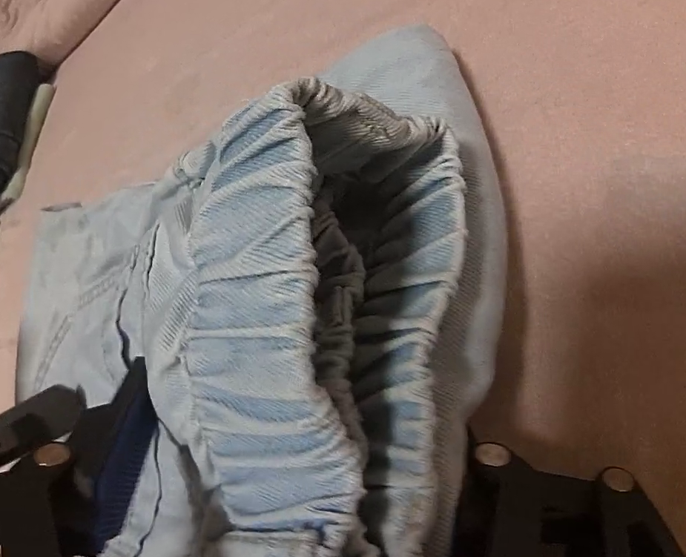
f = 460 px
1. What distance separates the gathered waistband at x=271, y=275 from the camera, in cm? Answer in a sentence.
From the lens, the gathered waistband at x=271, y=275 is about 7 cm away.
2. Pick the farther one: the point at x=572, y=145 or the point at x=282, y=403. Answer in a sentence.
As for the point at x=572, y=145 and the point at x=282, y=403, the farther away is the point at x=572, y=145.
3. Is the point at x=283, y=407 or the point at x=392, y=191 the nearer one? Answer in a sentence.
Depth-wise, of the point at x=283, y=407 and the point at x=392, y=191, the nearer is the point at x=283, y=407.
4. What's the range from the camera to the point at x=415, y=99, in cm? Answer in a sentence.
The distance from the camera to the point at x=415, y=99 is 12 cm.
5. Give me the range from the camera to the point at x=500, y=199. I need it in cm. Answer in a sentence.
Seen from the camera, the point at x=500, y=199 lies at a depth of 11 cm.
